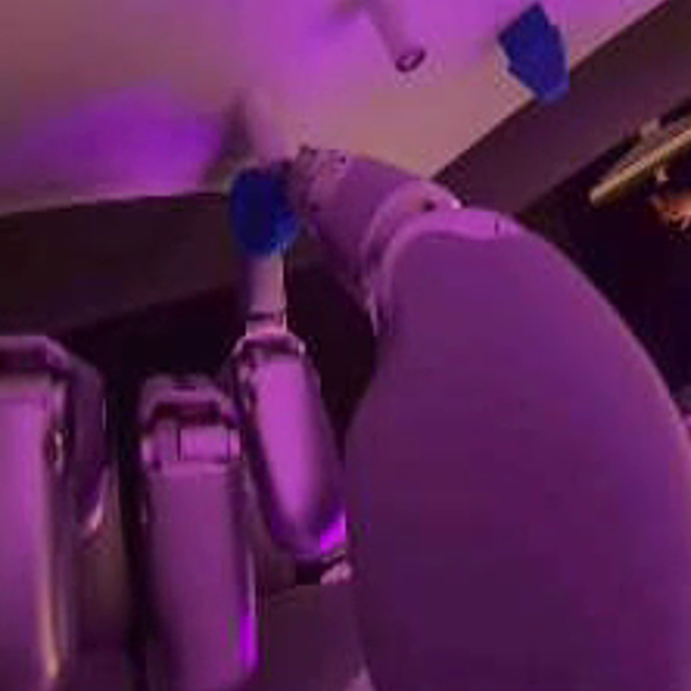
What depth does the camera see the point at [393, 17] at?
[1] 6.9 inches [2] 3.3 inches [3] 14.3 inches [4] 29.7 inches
2
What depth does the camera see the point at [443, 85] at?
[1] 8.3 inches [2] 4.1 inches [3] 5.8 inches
3
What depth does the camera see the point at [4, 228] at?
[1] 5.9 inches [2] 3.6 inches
2
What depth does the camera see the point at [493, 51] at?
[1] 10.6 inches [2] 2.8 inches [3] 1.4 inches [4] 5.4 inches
4
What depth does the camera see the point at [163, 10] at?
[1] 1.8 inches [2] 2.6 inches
2
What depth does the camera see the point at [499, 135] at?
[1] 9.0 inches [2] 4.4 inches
1
